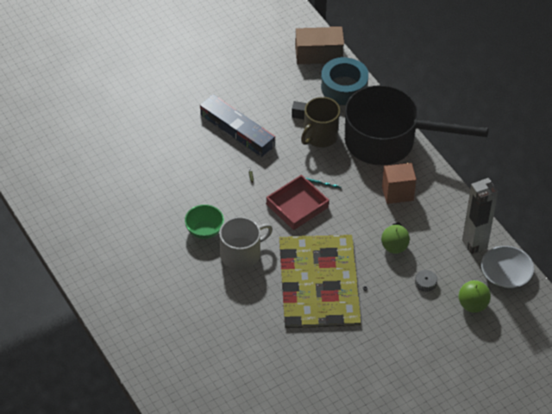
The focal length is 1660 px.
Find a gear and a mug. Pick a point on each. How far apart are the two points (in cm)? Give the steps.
Gear: pixel (426, 280), depth ≈ 363.7 cm
Mug: pixel (241, 242), depth ≈ 371.4 cm
Offset across the image ≈ 41.5 cm
Depth offset = 371.4 − 363.7 = 7.7 cm
Straight-line distance = √(offset across the image² + depth offset²) = √(41.5² + 7.7²) = 42.2 cm
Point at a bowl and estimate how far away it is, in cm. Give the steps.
Pixel: (507, 266)
Edge pixels: (481, 266), (533, 266)
Span in the image = 533 − 481 = 52 px
Physical span ≈ 11.4 cm
Depth = focal length × physical span / span in the image = 1660 × 11.4 / 52 = 363.9 cm
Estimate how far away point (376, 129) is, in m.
3.933
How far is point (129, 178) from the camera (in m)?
3.832
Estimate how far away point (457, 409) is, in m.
3.452
